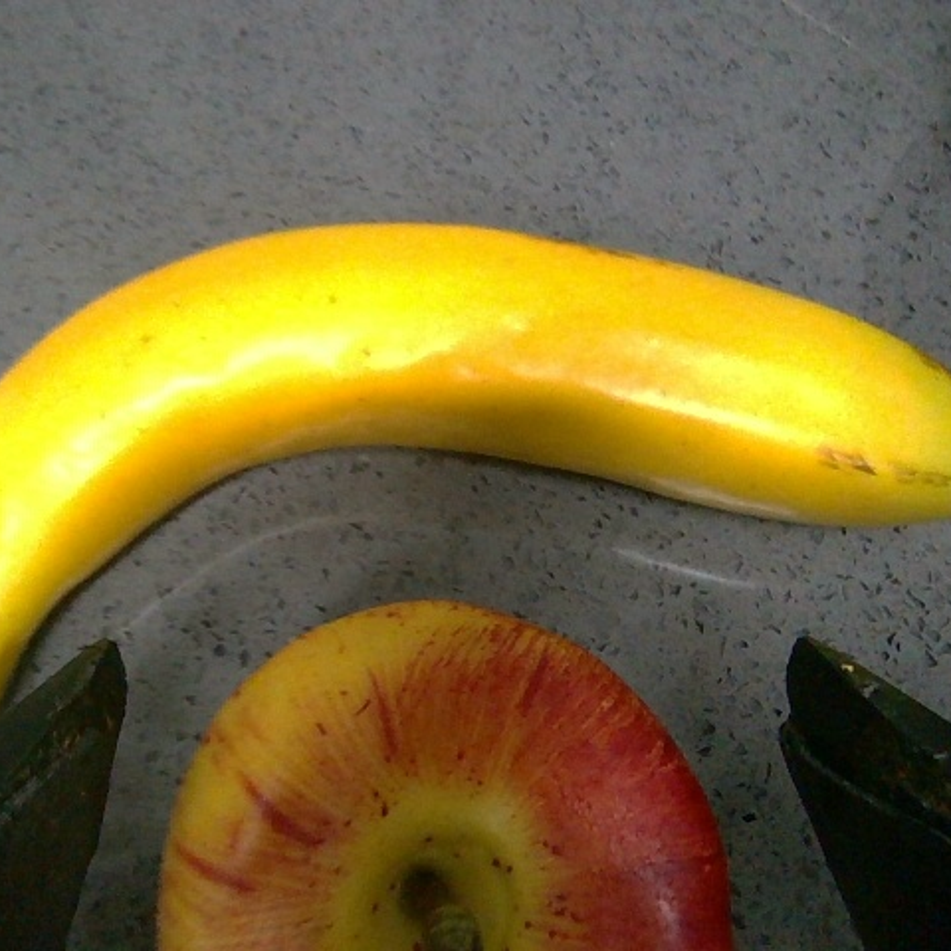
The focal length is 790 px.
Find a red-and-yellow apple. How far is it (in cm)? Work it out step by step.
Position in the image: (450, 803)
Opposite edges: (187, 775), (694, 775)
Apparent size = 694 - 187 = 507 px
Real size ~ 5.5 cm
Distance = focal length * real size / apparent size = 790 * 5.5 / 507 = 8.6 cm
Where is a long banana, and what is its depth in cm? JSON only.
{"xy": [430, 387], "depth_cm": 13.6}
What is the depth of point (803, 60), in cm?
20.4
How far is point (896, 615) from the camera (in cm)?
14.5
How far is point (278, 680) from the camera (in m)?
0.09
